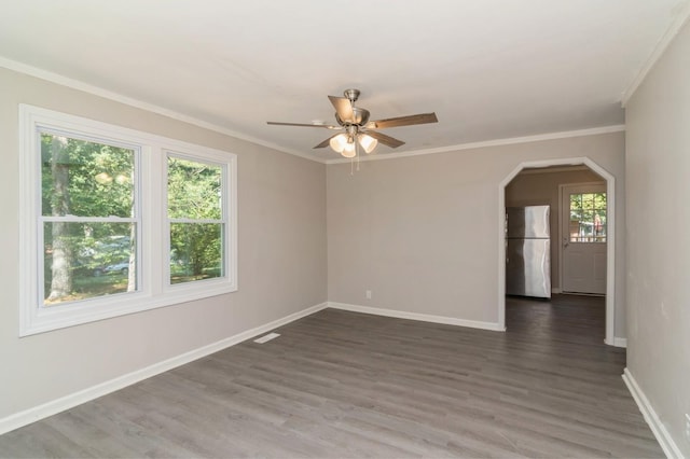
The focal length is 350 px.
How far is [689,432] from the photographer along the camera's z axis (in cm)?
184

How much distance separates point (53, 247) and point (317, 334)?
2.86m

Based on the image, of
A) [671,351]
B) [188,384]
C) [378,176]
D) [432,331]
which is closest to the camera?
[671,351]

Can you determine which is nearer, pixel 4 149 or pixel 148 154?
pixel 4 149

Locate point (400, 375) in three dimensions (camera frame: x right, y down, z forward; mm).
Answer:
(515, 1355, 3234)

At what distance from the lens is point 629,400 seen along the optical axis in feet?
8.84

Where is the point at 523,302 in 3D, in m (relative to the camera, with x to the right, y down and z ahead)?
(3.21, 1.31, 6.28)

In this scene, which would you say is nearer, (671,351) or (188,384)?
(671,351)

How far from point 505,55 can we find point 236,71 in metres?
1.84

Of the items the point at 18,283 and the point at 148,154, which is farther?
the point at 148,154

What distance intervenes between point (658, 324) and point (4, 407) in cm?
439

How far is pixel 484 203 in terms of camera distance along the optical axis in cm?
469

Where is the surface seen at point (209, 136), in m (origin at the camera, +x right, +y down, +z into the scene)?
(-1.48, -1.02, 3.82)

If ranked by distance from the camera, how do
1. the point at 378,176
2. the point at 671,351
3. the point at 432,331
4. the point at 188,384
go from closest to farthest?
the point at 671,351
the point at 188,384
the point at 432,331
the point at 378,176

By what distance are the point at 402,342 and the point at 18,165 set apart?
12.7 feet

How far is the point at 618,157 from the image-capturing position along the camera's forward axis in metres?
3.95

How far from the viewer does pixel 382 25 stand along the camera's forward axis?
6.38ft

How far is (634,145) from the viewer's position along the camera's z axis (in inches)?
110

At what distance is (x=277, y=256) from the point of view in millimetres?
4816

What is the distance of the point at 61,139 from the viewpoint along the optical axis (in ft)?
8.88

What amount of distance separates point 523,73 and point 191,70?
2.41m

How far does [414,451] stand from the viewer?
84.0 inches

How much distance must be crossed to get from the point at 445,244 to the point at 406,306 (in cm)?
111
